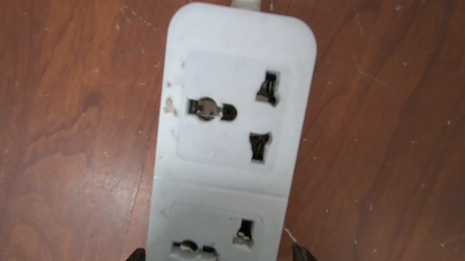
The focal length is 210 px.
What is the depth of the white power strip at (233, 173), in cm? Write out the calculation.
Actual size ≈ 4.8 cm
Edges: (155, 165), (291, 180)
Apparent size = sqrt((291 - 155)^2 + (180 - 165)^2) = 137 px
Depth = focal length * actual size / apparent size = 210 * 4.8 / 137 = 7.4 cm
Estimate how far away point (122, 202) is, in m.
0.110
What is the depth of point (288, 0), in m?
0.094
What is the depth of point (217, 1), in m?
0.095
